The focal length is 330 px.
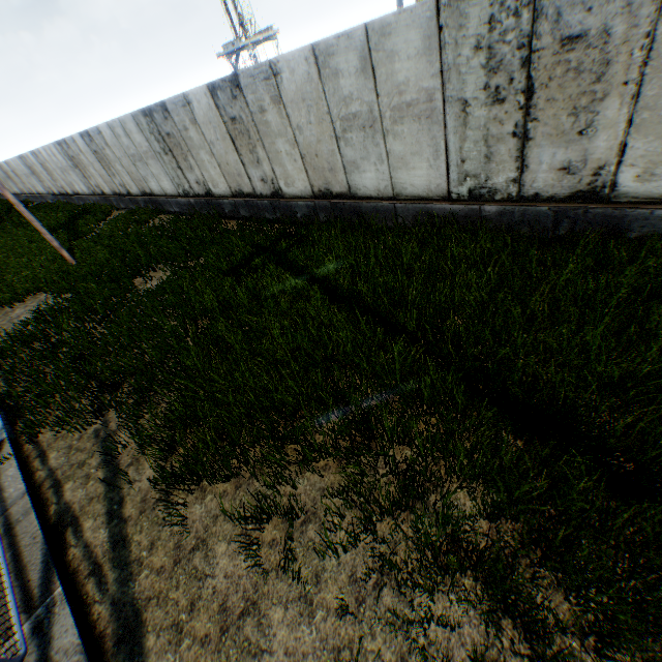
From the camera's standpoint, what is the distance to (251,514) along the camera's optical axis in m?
3.72

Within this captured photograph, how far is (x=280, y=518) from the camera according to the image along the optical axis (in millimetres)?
3916

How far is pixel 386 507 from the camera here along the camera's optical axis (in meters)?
3.67

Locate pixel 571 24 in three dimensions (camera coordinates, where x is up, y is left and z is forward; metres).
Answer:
(3.73, -2.92, 4.02)

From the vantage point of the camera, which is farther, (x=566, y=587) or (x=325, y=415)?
(x=325, y=415)

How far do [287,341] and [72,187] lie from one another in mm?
24234

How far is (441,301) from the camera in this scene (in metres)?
5.25

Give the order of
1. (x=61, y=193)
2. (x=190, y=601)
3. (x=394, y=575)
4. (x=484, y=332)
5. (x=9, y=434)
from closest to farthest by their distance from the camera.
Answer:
(x=394, y=575)
(x=190, y=601)
(x=484, y=332)
(x=9, y=434)
(x=61, y=193)

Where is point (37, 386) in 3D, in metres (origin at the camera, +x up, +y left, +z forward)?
(-1.26, 6.66, 7.52)

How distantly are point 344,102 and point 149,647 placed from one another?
8.51 metres

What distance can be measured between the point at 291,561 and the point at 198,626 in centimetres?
109

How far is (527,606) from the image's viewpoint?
2.73 metres

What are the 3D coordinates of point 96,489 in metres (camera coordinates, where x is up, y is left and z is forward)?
(-2.41, 3.55, 5.02)

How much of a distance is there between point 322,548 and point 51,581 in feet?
11.1

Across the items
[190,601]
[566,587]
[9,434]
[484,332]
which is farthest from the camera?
[9,434]

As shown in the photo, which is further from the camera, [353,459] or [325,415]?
[325,415]

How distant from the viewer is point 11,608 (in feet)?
12.1

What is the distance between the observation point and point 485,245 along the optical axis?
5.71m

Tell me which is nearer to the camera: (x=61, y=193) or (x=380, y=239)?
(x=380, y=239)

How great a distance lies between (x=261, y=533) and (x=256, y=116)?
8681 mm

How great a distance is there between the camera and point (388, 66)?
18.2ft

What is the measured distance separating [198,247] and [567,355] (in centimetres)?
1004

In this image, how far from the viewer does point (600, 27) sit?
390 centimetres
